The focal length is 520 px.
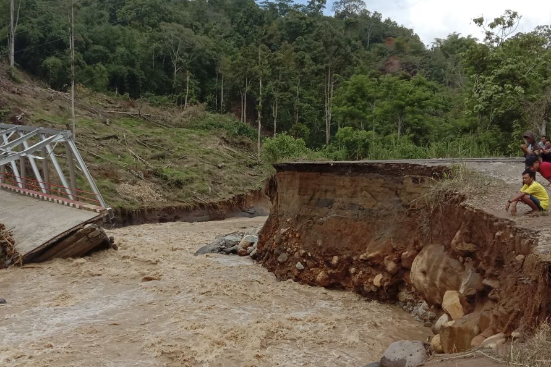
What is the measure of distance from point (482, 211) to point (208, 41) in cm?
4966

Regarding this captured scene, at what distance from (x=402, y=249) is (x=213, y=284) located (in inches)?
194

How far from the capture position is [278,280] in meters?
14.4

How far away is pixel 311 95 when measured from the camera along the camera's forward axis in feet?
164

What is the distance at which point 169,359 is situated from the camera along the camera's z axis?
8.61 m

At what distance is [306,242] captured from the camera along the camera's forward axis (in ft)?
47.6

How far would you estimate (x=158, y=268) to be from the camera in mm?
15663

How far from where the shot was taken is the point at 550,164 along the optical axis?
8114mm

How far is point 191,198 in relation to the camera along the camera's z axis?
30.9m

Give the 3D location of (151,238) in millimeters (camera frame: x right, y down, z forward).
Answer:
(-5365, 2371, 22086)

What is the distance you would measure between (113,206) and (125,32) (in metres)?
31.6

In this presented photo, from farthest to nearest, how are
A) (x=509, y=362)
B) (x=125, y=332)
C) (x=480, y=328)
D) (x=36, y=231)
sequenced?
1. (x=36, y=231)
2. (x=125, y=332)
3. (x=480, y=328)
4. (x=509, y=362)

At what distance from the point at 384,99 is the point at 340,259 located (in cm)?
2504

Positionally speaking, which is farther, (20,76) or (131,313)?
(20,76)

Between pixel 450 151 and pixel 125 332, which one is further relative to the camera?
pixel 450 151

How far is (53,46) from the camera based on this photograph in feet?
154

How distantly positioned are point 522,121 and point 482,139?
176 cm

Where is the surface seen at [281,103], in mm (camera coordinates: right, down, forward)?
(495, -7546, 48534)

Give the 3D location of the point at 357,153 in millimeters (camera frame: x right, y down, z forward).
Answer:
(4514, -1681, 29102)

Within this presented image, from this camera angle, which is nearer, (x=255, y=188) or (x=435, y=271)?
(x=435, y=271)

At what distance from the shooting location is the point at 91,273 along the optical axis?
48.9 feet

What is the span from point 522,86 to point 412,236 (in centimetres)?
1125

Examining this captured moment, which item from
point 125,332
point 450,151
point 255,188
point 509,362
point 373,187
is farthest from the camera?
point 255,188
